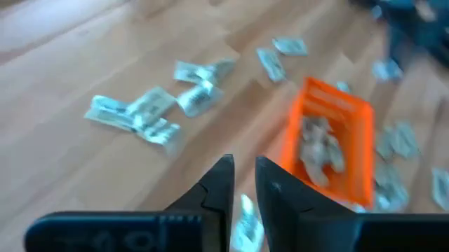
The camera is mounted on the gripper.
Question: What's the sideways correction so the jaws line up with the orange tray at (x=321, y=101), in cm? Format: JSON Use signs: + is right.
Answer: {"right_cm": 13.3}

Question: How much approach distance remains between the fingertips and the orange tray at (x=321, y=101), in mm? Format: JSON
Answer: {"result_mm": 240}

